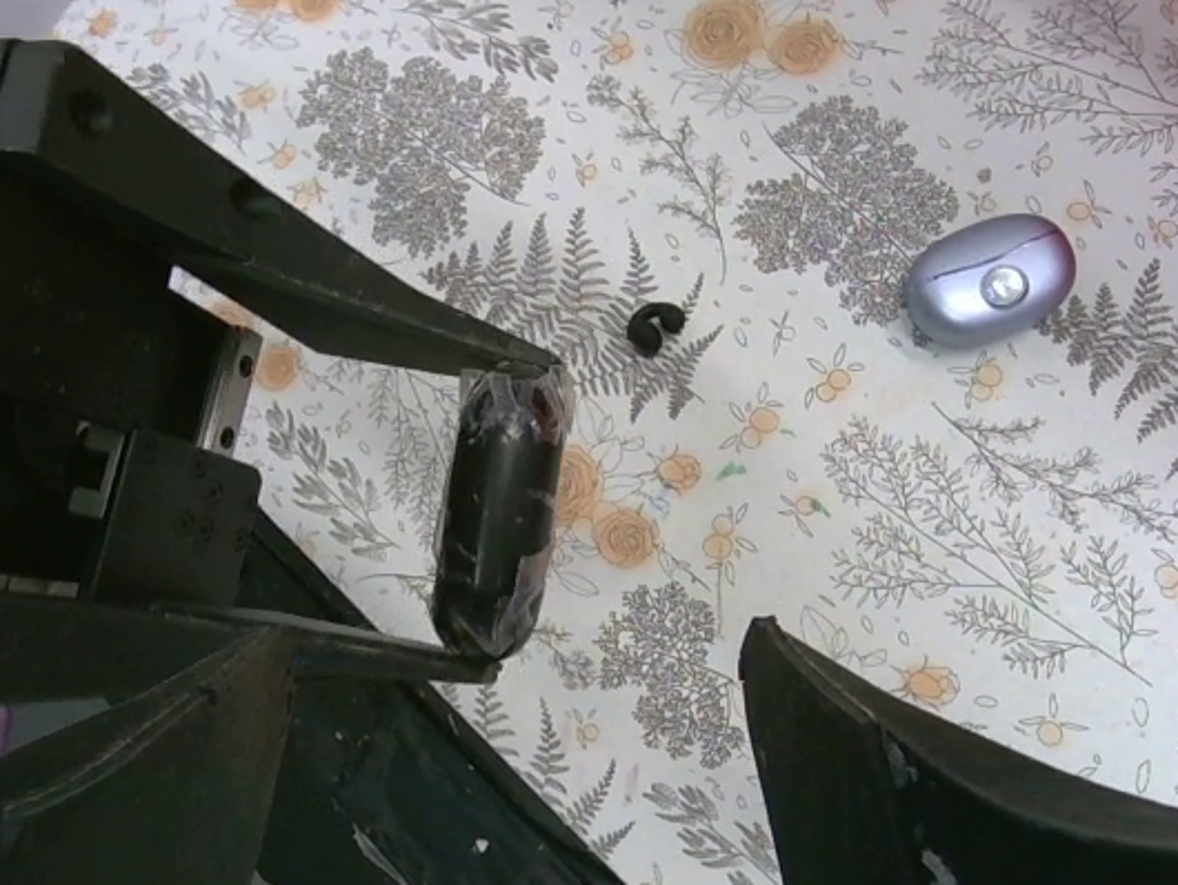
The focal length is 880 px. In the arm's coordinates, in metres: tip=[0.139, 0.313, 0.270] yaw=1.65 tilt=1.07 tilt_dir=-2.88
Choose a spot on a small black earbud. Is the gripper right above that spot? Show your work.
Small black earbud: at (645, 336)
Spot straight below the gripper: (696, 670)
Gap right in the picture ≈ -0.019 m
Gap up in the picture ≈ 0.154 m
Picture right, in the arm's axes = (cos(yaw), sin(yaw)) = (cos(1.65), sin(1.65)) = (-0.079, 0.997)
Picture up, in the arm's axes = (-sin(yaw), cos(yaw)) = (-0.997, -0.079)
Move = gap right × picture right + gap up × picture up = -0.019 × (-0.079, 0.997) + 0.154 × (-0.997, -0.079) = (-0.152, -0.031) m
New position = tip + move = (0.139, 0.313) + (-0.152, -0.031) = (-0.013, 0.282) m
Distance to move = √((-0.152)² + (-0.031)²) = 0.155 m
Lined up (within 0.02 m)? 0.155 ≥ 0.02, so no
